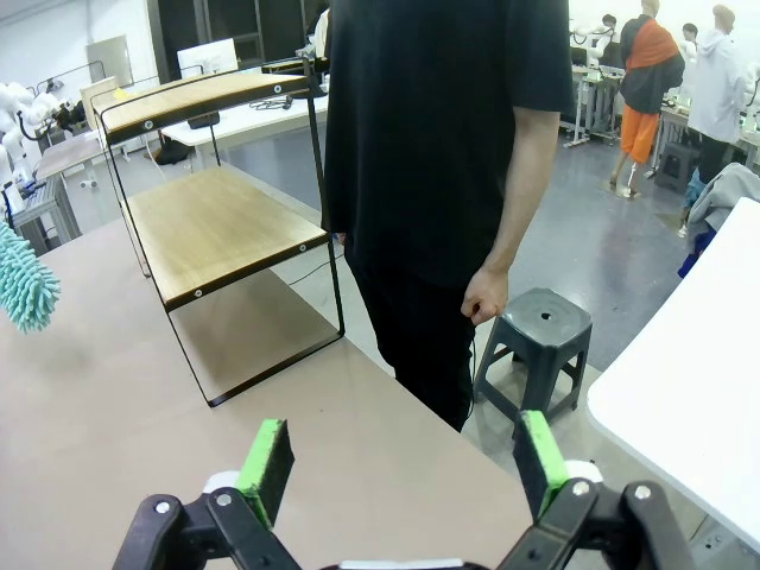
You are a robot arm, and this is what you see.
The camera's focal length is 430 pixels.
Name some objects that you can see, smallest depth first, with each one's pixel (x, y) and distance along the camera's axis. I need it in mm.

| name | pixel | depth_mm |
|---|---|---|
| white table | [683, 398] | 443 |
| white table | [102, 410] | 485 |
| gray plastic stool | [549, 333] | 1196 |
| gray cloth | [713, 207] | 1498 |
| white table | [239, 125] | 1773 |
| white table | [84, 147] | 1931 |
| gray plastic stool | [677, 165] | 2865 |
| white table | [591, 81] | 3442 |
| white monitor | [216, 57] | 4333 |

